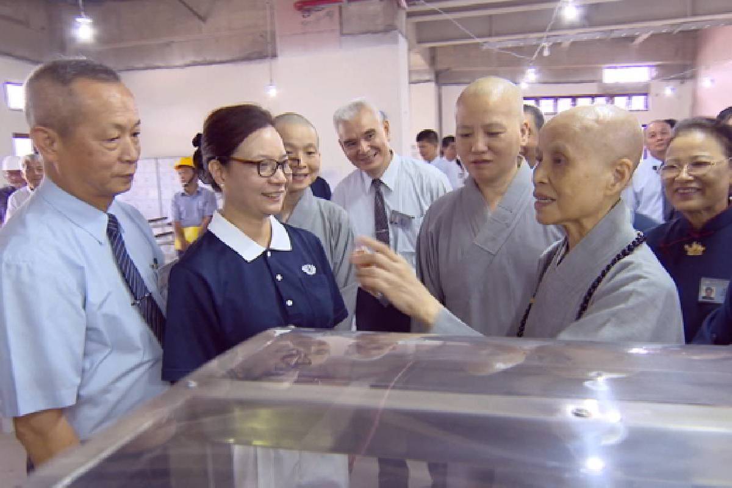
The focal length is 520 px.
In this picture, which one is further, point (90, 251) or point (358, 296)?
point (358, 296)

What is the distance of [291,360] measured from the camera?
73 centimetres

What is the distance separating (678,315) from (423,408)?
66 centimetres

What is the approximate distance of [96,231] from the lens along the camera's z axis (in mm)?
1162

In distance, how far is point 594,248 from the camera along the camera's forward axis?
1059 mm

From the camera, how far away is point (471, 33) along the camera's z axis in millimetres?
7875

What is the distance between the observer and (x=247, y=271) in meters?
1.22

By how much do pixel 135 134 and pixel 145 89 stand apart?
25.7 feet

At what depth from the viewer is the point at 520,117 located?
59.6 inches

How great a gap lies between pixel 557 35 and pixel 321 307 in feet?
25.2

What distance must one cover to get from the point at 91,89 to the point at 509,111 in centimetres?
105

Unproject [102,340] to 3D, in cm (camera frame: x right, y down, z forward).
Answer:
(-55, 20, 109)

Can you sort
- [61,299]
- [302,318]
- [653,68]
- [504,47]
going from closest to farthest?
1. [61,299]
2. [302,318]
3. [504,47]
4. [653,68]

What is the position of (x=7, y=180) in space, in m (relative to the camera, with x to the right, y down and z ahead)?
(-4.92, -0.87, 7.17)

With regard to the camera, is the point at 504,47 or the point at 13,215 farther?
the point at 504,47

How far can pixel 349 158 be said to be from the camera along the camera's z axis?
2.48 metres

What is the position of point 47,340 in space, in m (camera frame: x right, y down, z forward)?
(-0.60, 0.18, 0.99)

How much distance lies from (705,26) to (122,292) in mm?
8828

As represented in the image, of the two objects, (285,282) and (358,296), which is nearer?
(285,282)

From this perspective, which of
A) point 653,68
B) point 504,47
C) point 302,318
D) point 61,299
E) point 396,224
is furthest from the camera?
point 653,68

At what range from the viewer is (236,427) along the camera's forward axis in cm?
63

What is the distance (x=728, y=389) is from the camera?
0.59 metres

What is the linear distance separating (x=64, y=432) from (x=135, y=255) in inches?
17.5
